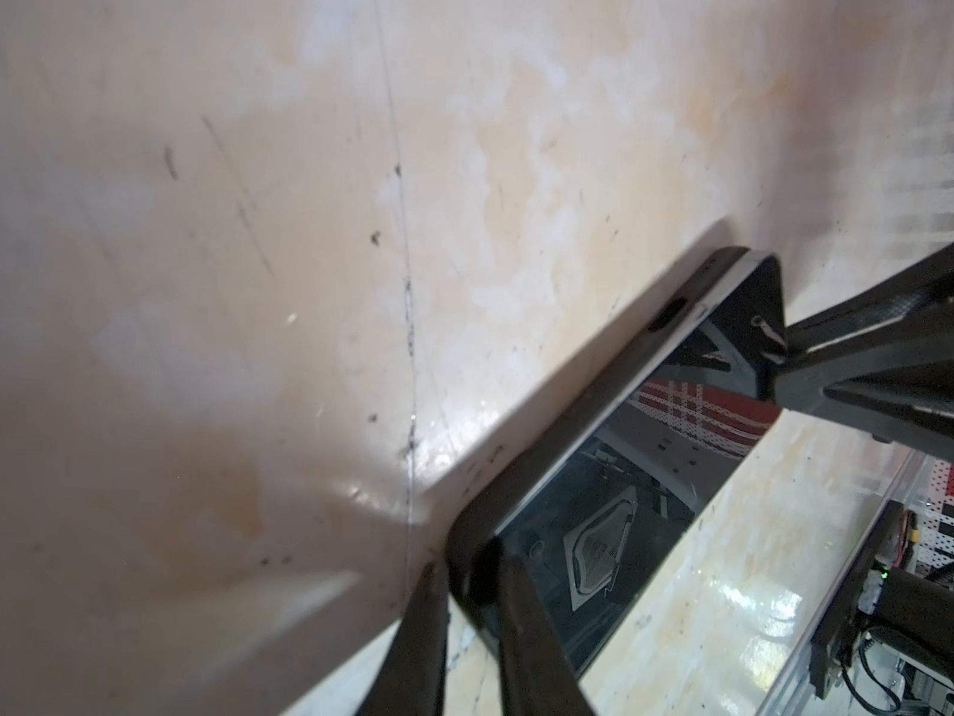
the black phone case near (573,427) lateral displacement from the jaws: right by 2.8 cm
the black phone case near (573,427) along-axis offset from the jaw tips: 2.7 cm
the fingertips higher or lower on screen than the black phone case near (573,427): lower
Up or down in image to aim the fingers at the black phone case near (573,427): up
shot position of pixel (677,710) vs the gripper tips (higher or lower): lower
